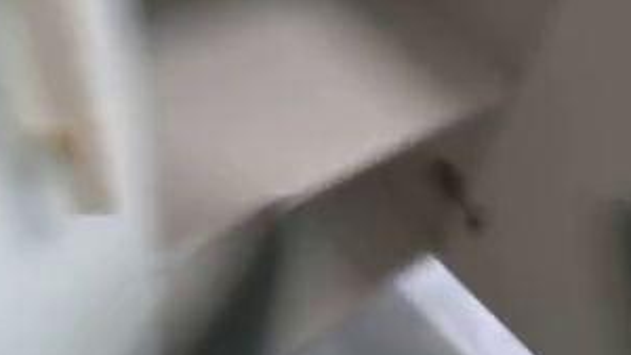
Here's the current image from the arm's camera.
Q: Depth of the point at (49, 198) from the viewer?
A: 34.9 cm
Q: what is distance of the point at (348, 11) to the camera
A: 67.3 cm
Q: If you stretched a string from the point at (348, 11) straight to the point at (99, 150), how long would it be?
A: 38.2 cm
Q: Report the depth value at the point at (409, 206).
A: 83.8 cm
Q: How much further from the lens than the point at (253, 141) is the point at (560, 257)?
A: 15.9 cm
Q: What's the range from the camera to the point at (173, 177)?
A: 51.8 cm
